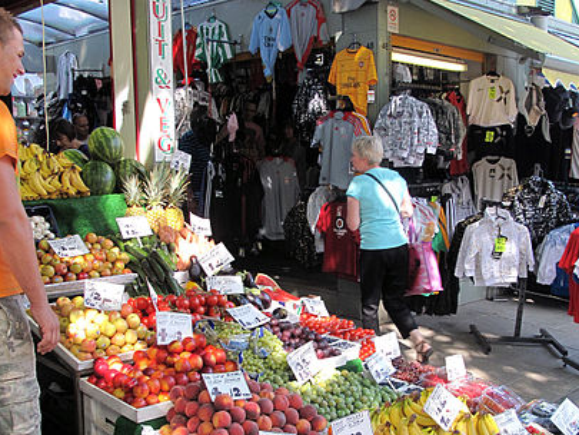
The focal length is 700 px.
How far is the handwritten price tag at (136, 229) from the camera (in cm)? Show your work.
Edge pixels: (118, 228), (151, 228)
Actual span ≈ 25.8 cm
Apparent span = 151 - 118 = 33 px
Depth = focal length · actual span / apparent span = 700 · 25.8 / 33 = 547.3 cm
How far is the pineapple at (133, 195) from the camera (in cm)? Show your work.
Edge pixels: (131, 176), (136, 215)
Actual span ≈ 32.6 cm
Apparent span = √((136 - 131)² + (215 - 176)²) = 39 px
Depth = focal length · actual span / apparent span = 700 · 32.6 / 39 = 585.1 cm
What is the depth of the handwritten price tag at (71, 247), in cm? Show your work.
Edge pixels: (52, 249), (85, 244)
Actual span ≈ 24.2 cm
Apparent span = √((85 - 52)² + (249 - 244)²) = 33 px
Depth = focal length · actual span / apparent span = 700 · 24.2 / 33 = 513.3 cm
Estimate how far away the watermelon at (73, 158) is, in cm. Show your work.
Edge pixels: (63, 150), (85, 165)
Actual span ≈ 23.0 cm
Apparent span = √((85 - 63)² + (165 - 150)²) = 27 px
Depth = focal length · actual span / apparent span = 700 · 23.0 / 27 = 596.3 cm
